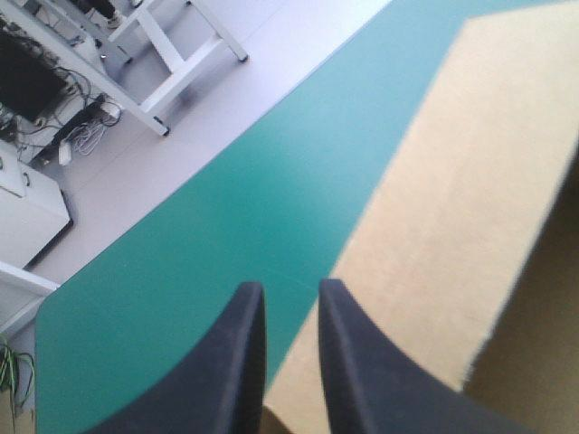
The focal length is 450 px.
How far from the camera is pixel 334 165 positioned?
0.53 meters

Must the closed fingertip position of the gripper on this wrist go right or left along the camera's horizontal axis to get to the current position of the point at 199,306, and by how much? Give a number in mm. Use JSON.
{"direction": "left", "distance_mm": 106}

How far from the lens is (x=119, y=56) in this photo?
9.574ft

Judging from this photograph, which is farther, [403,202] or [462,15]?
[462,15]

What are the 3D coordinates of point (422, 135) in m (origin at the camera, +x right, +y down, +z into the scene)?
(0.083, -0.036, 0.274)

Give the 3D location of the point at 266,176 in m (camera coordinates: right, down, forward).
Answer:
(-0.026, -0.024, 0.587)

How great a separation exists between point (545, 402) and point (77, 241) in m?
2.17

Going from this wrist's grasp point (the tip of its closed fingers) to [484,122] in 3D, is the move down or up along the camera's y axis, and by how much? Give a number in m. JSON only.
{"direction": "up", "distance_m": 0.073}

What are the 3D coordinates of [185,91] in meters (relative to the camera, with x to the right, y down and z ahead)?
(-0.519, -0.529, 2.299)

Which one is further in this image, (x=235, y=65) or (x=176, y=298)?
(x=235, y=65)

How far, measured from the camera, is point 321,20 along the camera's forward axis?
198.8cm

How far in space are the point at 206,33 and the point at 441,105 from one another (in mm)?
2409

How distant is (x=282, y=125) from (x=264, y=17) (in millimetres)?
1819

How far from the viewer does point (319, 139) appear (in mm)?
568

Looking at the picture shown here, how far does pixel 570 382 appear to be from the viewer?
31.0 centimetres

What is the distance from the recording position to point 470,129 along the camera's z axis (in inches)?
10.17

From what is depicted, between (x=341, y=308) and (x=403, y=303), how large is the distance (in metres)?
0.15

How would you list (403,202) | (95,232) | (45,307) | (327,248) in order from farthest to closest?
(95,232)
(45,307)
(327,248)
(403,202)

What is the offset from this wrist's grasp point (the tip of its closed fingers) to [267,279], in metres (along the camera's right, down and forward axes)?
(-0.023, 0.065, 0.387)

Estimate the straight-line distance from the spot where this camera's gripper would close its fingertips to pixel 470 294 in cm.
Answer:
13.1

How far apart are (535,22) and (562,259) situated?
0.18 m

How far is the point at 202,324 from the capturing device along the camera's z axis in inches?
20.68

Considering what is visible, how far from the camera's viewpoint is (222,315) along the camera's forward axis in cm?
9.7

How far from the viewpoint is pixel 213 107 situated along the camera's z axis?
209.1cm

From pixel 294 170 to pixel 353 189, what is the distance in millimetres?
93

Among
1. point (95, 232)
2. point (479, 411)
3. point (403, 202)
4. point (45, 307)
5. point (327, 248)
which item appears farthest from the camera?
point (95, 232)

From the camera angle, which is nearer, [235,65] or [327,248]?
[327,248]
